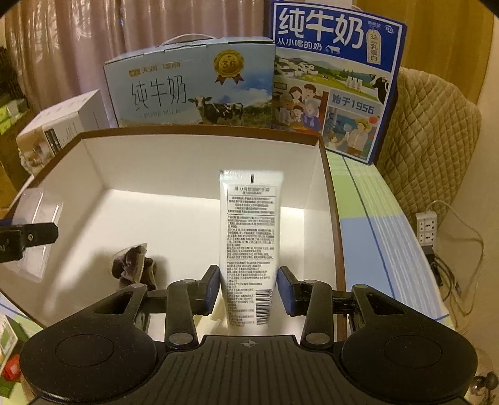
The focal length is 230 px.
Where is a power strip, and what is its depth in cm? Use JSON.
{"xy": [425, 220], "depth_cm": 57.3}
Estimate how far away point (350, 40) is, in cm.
26.1
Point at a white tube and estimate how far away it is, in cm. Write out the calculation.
Location: (250, 204)
Edge pixels: (220, 252), (278, 253)
Size in the image = √((278 - 220)² + (253 - 252)²) = 58 px
Physical size ≈ 3.4 cm
Distance = focal length × physical size / size in the image = 230 × 3.4 / 58 = 13.5 cm
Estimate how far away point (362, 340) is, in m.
0.053
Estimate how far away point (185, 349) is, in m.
0.055
